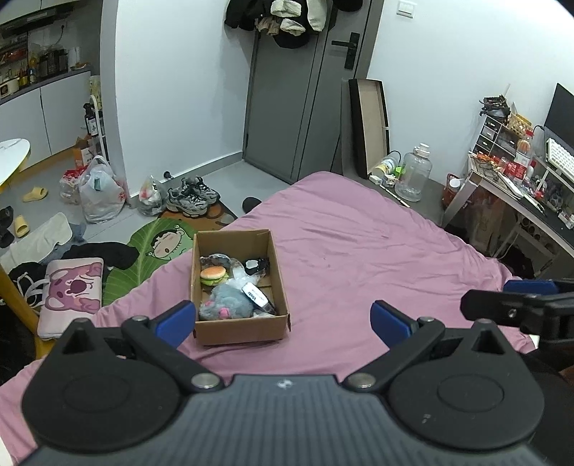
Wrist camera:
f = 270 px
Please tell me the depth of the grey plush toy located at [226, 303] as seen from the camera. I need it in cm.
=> Approximately 41.0 cm.
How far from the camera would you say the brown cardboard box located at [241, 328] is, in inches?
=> Approximately 15.9 in.
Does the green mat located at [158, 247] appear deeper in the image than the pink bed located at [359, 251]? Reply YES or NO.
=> YES.
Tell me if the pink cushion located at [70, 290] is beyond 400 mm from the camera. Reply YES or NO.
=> YES.
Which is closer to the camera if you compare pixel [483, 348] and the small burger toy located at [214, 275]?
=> Pixel [483, 348].
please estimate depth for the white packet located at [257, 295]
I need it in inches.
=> Approximately 17.5 in.
